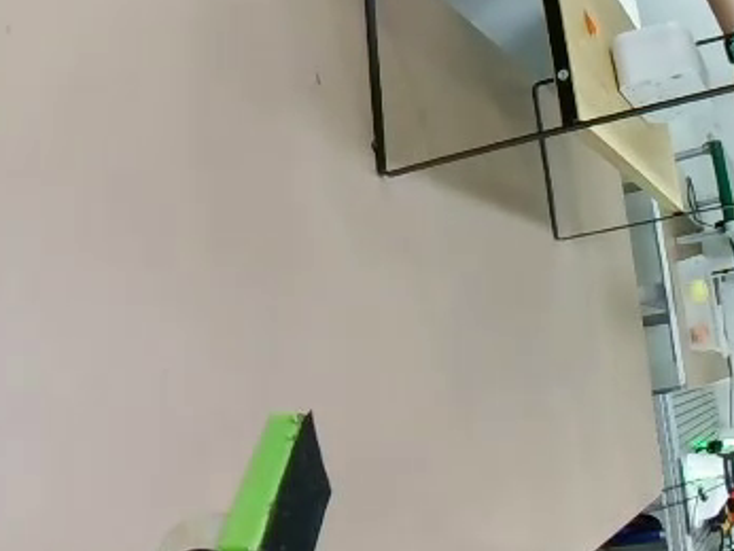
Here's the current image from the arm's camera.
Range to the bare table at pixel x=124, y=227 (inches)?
14
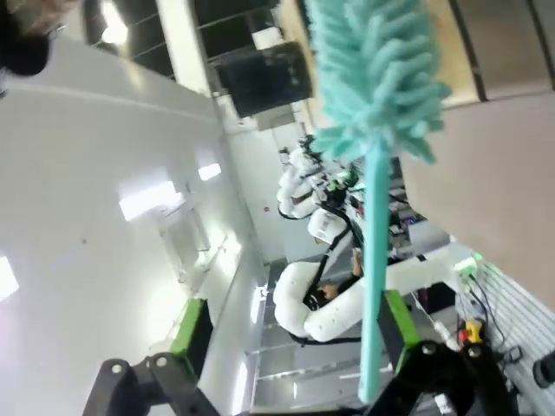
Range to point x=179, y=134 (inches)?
159
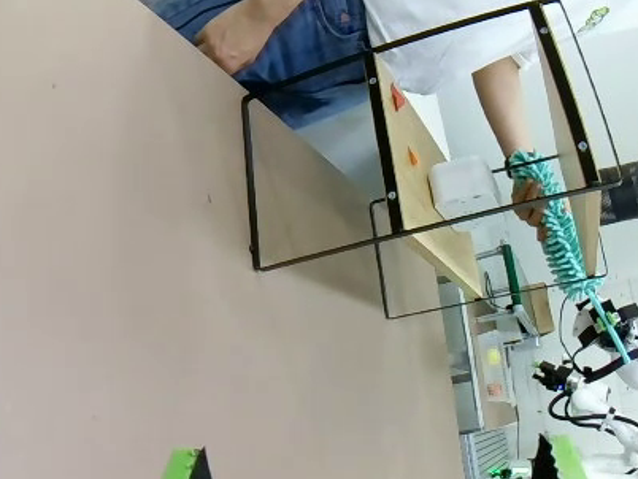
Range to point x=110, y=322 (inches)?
15
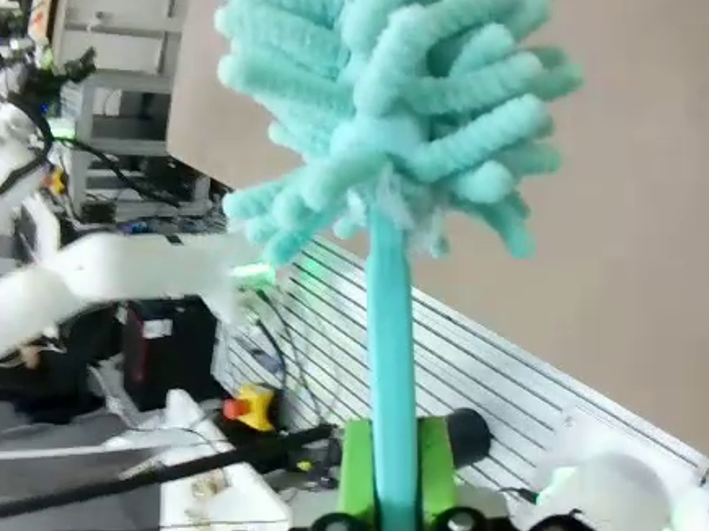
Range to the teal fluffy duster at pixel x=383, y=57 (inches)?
4
